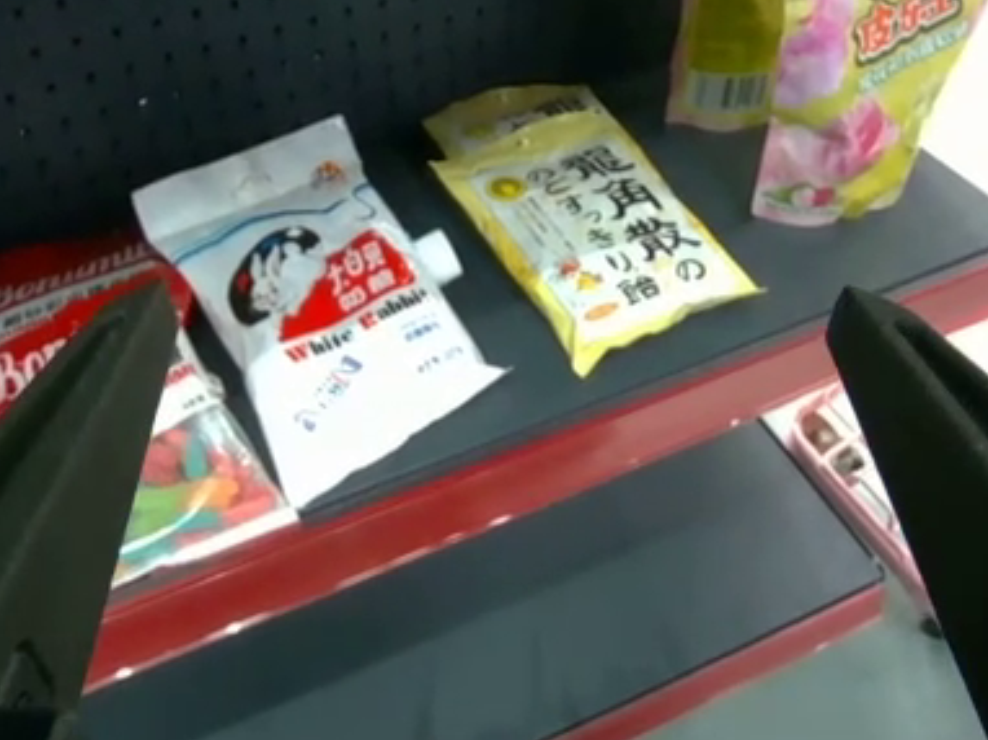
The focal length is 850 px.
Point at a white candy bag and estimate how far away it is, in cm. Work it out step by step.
Location: (285, 244)
Endpoints: (226, 345), (403, 234)
Span in pixels = sqrt((403 - 226)^2 + (345 - 234)^2) = 209 px
True span ≈ 12.1 cm
Depth = focal length * true span / span in pixels = 850 * 12.1 / 209 = 49.2 cm
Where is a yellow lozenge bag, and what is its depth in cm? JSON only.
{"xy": [603, 244], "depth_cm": 51.8}
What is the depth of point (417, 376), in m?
0.462
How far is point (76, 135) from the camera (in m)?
0.542
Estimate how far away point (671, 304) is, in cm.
49.9
